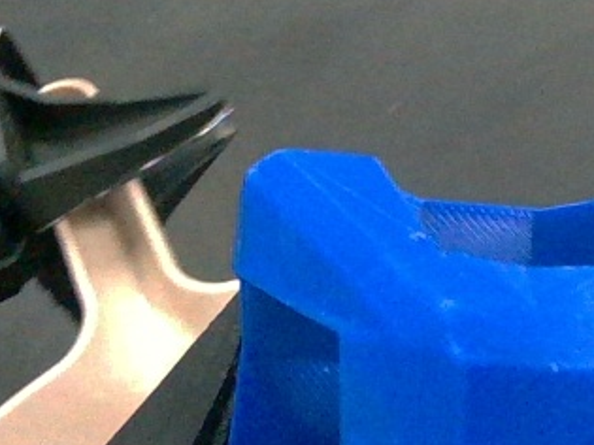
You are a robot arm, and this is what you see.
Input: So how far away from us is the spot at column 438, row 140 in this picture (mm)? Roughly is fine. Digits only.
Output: 543
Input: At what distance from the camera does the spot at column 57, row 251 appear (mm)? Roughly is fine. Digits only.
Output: 260
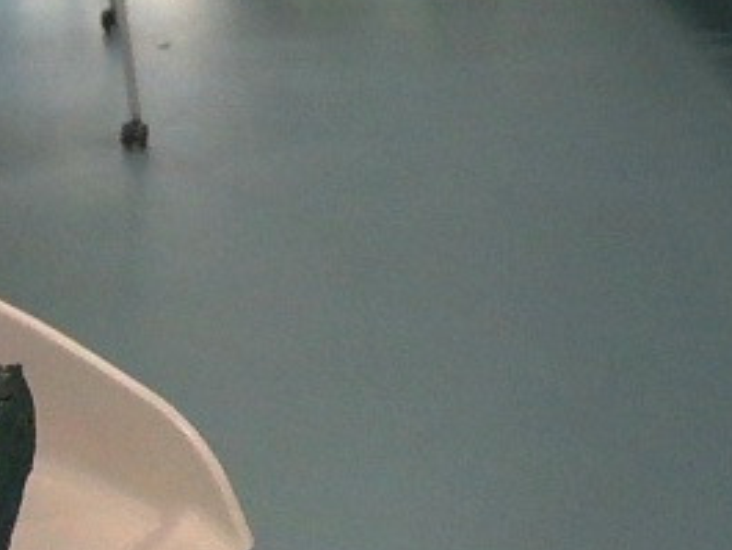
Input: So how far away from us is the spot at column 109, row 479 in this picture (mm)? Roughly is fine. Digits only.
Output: 292
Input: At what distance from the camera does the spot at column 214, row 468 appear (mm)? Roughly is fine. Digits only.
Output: 295
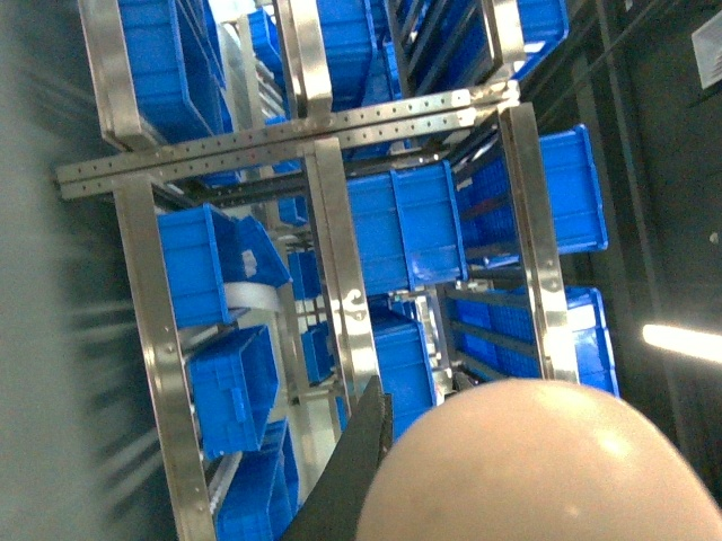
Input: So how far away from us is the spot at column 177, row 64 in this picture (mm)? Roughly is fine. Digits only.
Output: 1302
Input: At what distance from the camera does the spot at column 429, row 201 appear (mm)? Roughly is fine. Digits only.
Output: 1336
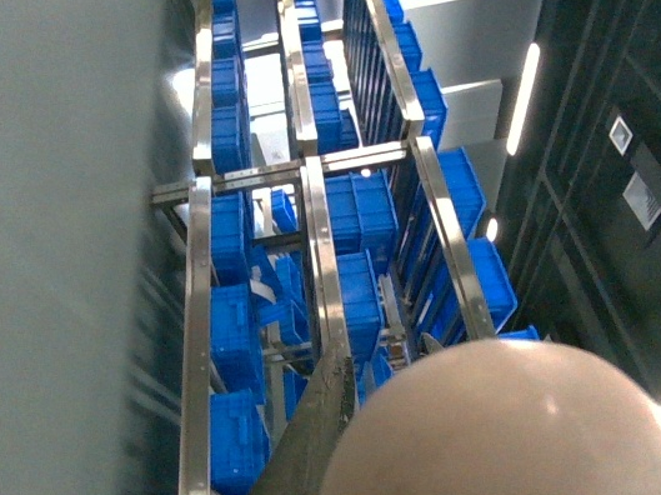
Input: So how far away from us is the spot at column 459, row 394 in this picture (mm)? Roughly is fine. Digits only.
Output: 84
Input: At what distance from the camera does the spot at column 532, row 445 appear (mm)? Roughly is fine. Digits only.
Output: 74
